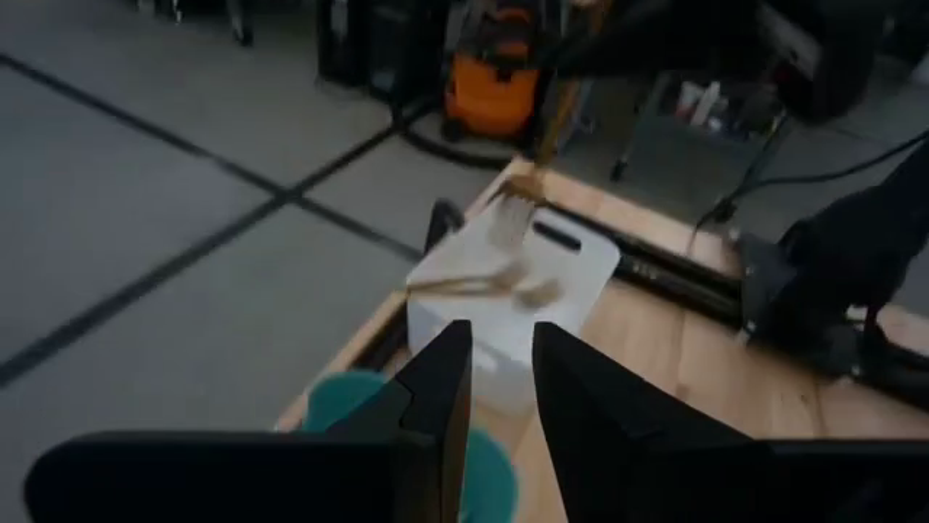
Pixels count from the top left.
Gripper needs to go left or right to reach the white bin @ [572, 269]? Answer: right
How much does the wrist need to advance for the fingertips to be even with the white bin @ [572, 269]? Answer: approximately 0.345 meters
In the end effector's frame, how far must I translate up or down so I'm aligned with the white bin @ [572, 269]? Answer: down: 0.108 meters
